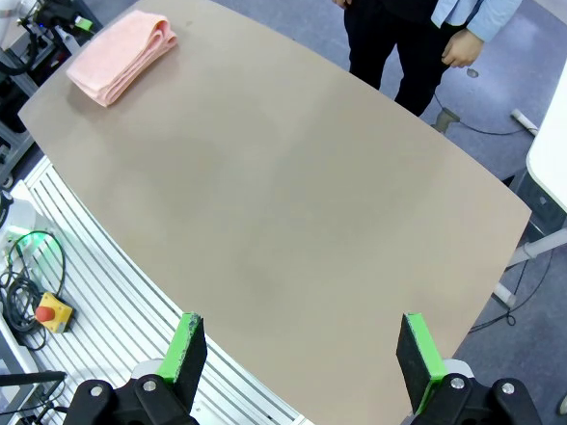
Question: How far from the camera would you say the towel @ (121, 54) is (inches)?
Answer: Roughly 28 in

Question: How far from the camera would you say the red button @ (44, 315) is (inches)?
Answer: Roughly 25 in

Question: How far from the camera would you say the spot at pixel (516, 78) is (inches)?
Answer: Roughly 66 in

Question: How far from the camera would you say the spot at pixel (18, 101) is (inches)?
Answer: Roughly 62 in

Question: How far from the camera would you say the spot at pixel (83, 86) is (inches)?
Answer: Roughly 28 in

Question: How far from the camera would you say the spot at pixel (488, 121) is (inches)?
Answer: Roughly 63 in

